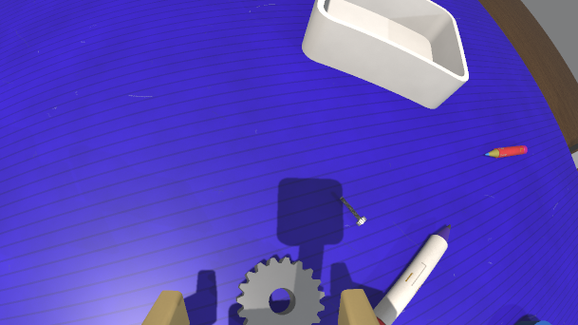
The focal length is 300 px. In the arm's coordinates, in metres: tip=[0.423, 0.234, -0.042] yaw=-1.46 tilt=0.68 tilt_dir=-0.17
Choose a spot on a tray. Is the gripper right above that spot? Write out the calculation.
Tray: pixel (392, 22)
Where the gripper would land if it went straight down: (251, 305)
Offset right in the picture: about 0.152 m
Offset up in the picture: about 0.269 m
Picture right, in the arm's axes = (cos(yaw), sin(yaw)) = (cos(-1.46), sin(-1.46)) = (0.111, -0.994)
Picture up, in the arm's axes = (-sin(yaw), cos(yaw)) = (0.994, 0.111)
Move = offset right * picture right + offset up * picture up = 0.152 * (0.111, -0.994) + 0.269 * (0.994, 0.111) = (0.284, -0.121) m
Target = tip + move = (0.423, 0.234) + (0.284, -0.121) = (0.707, 0.113) m
Distance to move = sqrt(0.284^2 + (-0.121)^2) = 0.309 m
Lined up (within 0.02 m)? 0.309 >= 0.02, so no
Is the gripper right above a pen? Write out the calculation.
Pen: pixel (508, 151)
Where the gripper would land if it went straight down: (251, 305)
Offset right in the picture: about 0.262 m
Offset up in the picture: about 0.121 m
Picture right, in the arm's axes = (cos(yaw), sin(yaw)) = (cos(-1.46), sin(-1.46)) = (0.111, -0.994)
Picture up, in the arm's axes = (-sin(yaw), cos(yaw)) = (0.994, 0.111)
Move = offset right * picture right + offset up * picture up = 0.262 * (0.111, -0.994) + 0.121 * (0.994, 0.111) = (0.149, -0.247) m
Target = tip + move = (0.423, 0.234) + (0.149, -0.247) = (0.572, -0.013) m
Distance to move = sqrt(0.149^2 + (-0.247)^2) = 0.288 m
Lined up (within 0.02 m)? 0.288 >= 0.02, so no
